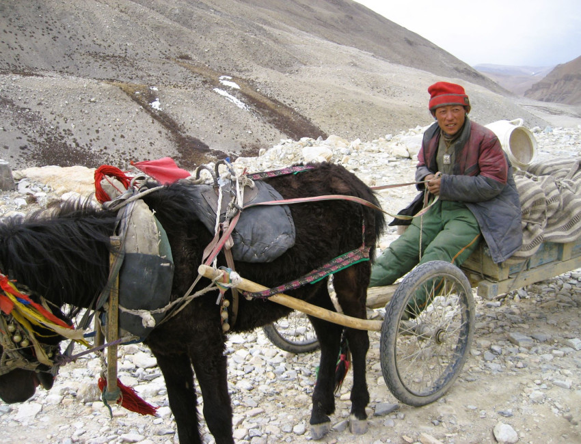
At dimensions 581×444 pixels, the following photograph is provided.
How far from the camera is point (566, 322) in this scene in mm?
4113

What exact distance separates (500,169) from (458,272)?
815mm

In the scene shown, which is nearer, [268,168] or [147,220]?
[147,220]

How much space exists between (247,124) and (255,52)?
1838 cm

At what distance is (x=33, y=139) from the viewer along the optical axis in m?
19.3

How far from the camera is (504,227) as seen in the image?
10.7ft

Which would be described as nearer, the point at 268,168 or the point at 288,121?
the point at 268,168

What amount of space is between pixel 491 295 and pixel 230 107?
80.4 ft

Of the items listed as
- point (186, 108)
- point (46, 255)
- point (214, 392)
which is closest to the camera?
point (46, 255)

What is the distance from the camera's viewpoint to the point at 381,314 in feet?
14.3

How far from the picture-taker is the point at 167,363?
2473 mm

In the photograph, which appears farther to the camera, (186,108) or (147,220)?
(186,108)

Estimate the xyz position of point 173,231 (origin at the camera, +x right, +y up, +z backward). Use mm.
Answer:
(-591, -46, -2312)

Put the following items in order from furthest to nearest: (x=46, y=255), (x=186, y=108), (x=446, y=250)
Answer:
(x=186, y=108)
(x=446, y=250)
(x=46, y=255)

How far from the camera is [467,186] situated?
129 inches

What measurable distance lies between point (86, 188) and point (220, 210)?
7.37m

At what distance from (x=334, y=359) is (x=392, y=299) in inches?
27.2

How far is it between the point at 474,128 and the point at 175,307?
248 cm

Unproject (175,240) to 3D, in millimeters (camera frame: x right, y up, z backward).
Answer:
(-576, -94, -2295)

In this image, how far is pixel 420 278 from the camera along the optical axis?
2.88 m

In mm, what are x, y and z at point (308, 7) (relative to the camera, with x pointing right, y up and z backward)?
(3128, 37000, -79250)

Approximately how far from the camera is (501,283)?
3.39 metres

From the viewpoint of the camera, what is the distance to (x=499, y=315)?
4320mm
